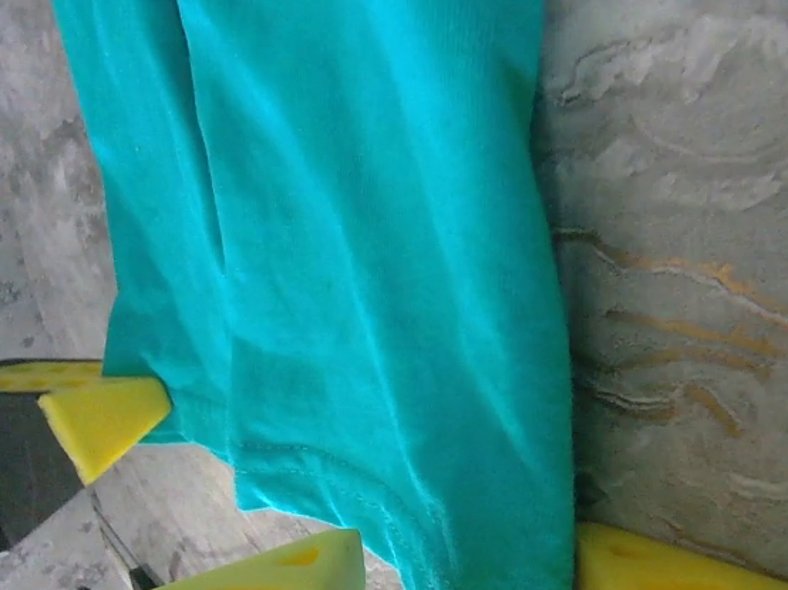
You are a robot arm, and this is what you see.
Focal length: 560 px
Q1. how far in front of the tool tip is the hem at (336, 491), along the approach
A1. Approximately 36 mm.

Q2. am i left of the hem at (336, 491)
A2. No.

